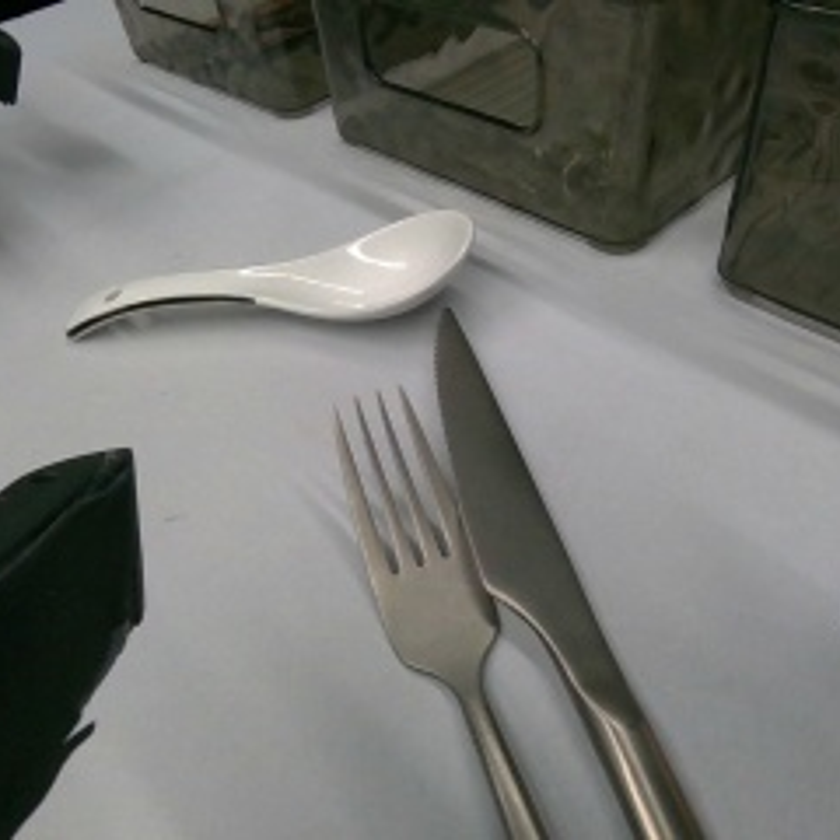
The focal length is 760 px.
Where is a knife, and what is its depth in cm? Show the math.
Position in the image: (533, 582)
Edges: (508, 604), (574, 572)
Size in pixels = sqrt((574 - 508)**2 + (604 - 572)**2) = 73 px
Physical size ~ 1.5 cm
Depth = focal length * physical size / size in pixels = 760 * 1.5 / 73 = 15.6 cm
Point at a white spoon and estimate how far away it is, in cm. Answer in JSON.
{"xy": [362, 281], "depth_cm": 22.6}
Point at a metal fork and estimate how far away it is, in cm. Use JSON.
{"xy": [439, 617], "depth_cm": 15.7}
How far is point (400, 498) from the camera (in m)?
0.18
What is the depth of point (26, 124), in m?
0.38
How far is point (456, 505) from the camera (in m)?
0.18
